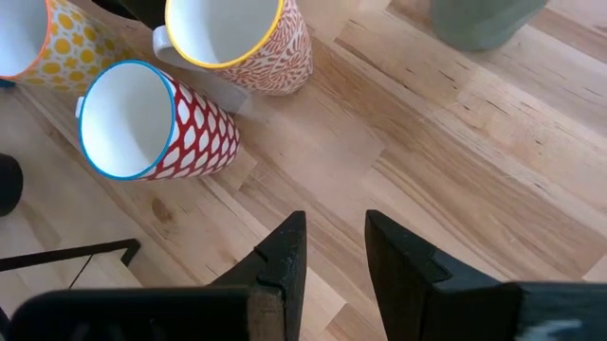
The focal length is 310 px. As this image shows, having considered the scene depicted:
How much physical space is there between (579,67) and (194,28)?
285 millimetres

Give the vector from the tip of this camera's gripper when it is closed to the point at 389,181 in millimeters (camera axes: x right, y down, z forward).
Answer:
(57, -10, 154)

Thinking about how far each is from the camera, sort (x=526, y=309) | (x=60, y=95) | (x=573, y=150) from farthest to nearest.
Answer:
1. (x=60, y=95)
2. (x=573, y=150)
3. (x=526, y=309)

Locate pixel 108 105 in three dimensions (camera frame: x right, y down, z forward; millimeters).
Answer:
(-153, -50, 232)

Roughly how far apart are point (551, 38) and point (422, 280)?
0.871 feet

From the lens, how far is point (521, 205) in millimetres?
235

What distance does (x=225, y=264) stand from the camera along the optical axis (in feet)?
0.99

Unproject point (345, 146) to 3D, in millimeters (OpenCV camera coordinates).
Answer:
(32, -22, 275)

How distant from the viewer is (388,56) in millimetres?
268

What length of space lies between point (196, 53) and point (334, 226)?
0.578 feet

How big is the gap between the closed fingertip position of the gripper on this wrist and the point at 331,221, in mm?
169

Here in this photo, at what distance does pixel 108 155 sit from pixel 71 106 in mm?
211

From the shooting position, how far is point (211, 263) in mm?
307

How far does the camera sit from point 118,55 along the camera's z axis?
0.991 feet

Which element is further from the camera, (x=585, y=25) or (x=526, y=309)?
(x=585, y=25)

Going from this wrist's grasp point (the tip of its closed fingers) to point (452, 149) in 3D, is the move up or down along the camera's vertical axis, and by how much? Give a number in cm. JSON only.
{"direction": "up", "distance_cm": 3.6}

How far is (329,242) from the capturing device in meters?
0.28

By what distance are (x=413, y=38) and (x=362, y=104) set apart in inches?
2.74

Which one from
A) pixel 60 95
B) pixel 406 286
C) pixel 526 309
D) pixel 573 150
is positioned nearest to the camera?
pixel 526 309

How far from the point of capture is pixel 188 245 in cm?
31.6

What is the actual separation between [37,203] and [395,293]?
470mm

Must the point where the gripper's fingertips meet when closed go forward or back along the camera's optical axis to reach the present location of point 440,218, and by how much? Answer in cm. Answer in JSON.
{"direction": "forward", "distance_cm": 14.1}

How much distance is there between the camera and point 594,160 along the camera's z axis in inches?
8.77

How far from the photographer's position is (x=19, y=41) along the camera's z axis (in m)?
0.27

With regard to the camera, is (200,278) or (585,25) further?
(200,278)

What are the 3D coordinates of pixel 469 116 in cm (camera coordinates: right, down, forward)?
(12.8, -4.4, 24.8)

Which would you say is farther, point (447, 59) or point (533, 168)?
point (447, 59)
